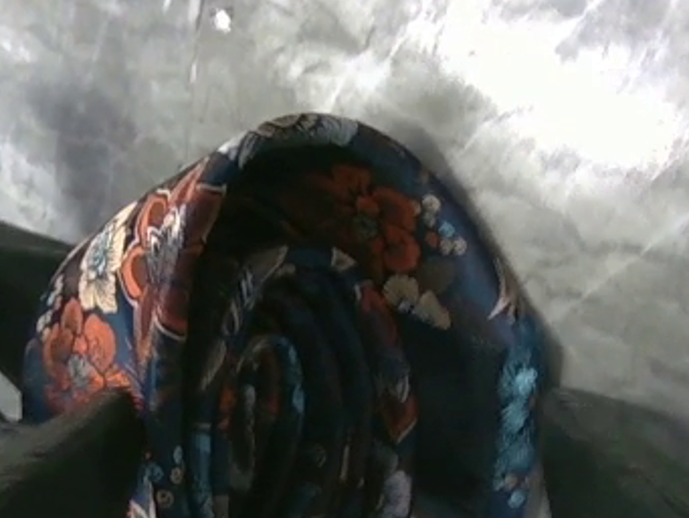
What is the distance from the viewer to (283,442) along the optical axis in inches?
6.38

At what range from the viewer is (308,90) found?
0.17 meters

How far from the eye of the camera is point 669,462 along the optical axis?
10.4 cm

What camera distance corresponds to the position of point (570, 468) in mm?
119

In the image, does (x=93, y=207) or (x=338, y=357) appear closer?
(x=338, y=357)

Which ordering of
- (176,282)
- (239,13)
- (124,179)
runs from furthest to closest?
(124,179), (239,13), (176,282)

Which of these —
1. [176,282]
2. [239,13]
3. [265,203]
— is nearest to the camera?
[176,282]

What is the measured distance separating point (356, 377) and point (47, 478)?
73 mm

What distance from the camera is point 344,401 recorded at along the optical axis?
0.16 m

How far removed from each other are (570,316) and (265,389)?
6.1 cm

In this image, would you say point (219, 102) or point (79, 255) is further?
point (219, 102)

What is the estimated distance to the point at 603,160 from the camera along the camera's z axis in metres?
0.13

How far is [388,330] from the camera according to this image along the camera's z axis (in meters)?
0.16

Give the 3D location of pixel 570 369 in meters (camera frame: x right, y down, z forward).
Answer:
(0.041, 0.020, 0.143)

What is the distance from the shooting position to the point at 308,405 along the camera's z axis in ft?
0.54

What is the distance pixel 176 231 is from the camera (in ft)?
0.42

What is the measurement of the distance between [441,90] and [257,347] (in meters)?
0.06

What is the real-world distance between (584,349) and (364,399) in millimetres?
47

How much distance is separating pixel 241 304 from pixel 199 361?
0.041 feet

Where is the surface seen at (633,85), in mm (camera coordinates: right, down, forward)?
(44, -26, 122)

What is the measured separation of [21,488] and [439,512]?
0.10 meters

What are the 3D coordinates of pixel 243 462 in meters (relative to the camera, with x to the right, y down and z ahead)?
(-0.020, 0.040, 0.153)

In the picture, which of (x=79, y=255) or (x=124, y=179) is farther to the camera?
(x=124, y=179)
